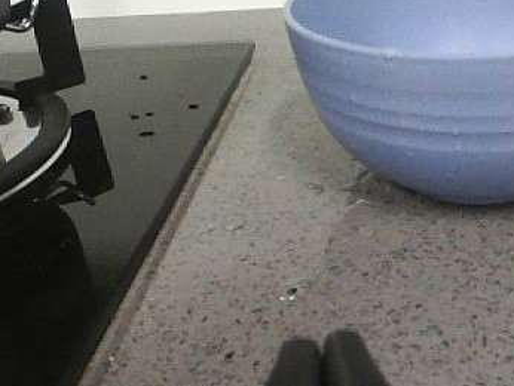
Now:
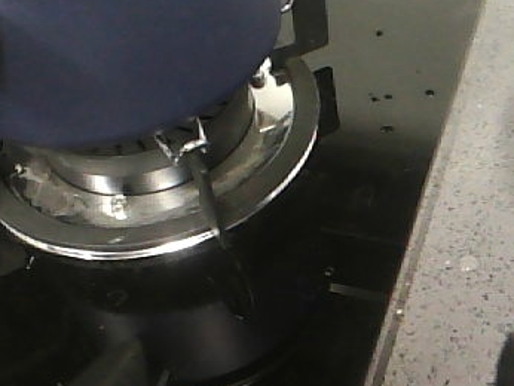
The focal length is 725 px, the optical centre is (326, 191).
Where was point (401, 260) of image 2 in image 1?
[158, 232]
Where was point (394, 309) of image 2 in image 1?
[146, 271]
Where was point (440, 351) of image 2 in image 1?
[198, 294]
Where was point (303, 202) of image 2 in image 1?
[44, 199]
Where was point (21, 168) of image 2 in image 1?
out of view
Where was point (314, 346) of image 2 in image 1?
[38, 310]
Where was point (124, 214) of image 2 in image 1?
out of view
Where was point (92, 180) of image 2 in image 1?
out of view
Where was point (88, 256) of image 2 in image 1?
out of view
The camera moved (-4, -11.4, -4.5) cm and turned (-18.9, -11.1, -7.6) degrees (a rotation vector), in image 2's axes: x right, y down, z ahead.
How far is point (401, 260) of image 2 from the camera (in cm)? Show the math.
In image 1: (158, 232)
Lens distortion: small
Corrected for the turn = (158, 232) rotated by (18.9, 11.1, 7.6) degrees = (311, -24)
Disparity in y = -24 - 260 = -284 px
Pixels from centre = -24 - 191 = -215 px
Depth = (focal length * move down - pixels from centre * move ahead) / disparity = (725 * (-11.4) - (-215) * (-4.5)) / (-284) = (-8265 - 967.5) / (-284) = -9232.5 / (-284) = 32.5 cm
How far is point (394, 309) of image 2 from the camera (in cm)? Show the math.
In image 1: (146, 271)
Lens distortion: small
Corrected for the turn = (146, 271) rotated by (18.9, 11.1, 7.6) degrees = (296, 15)
Disparity in y = 15 - 309 = -294 px
Pixels from centre = 15 - 191 = -176 px
Depth = (focal length * move down - pixels from centre * move ahead) / disparity = (725 * (-11.4) - (-176) * (-4.5)) / (-294) = (-8265 - 792) / (-294) = -9057 / (-294) = 30.8 cm
